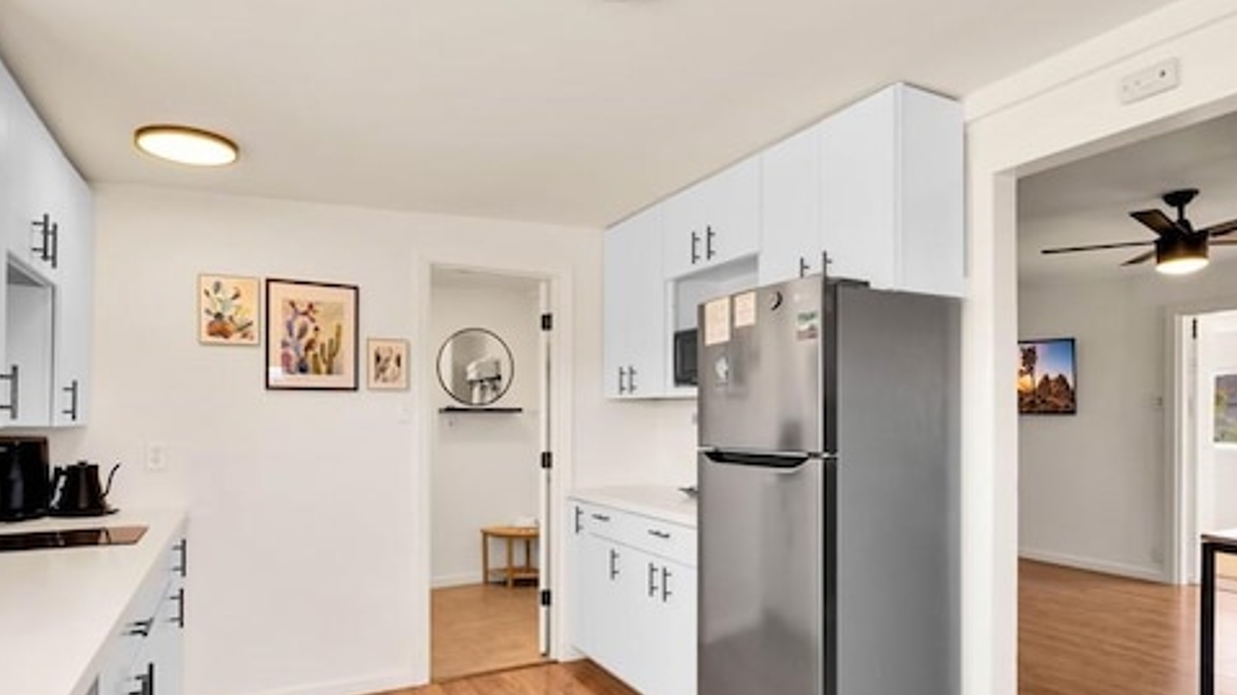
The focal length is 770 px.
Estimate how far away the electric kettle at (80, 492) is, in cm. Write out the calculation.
Edge pixels: (50, 513), (119, 464)
Real span ≈ 31.3 cm
Apparent span = √((119 - 50)² + (513 - 464)²) = 85 px
Distance = focal length × real span / apparent span = 770 × 31.3 / 85 = 283.5 cm
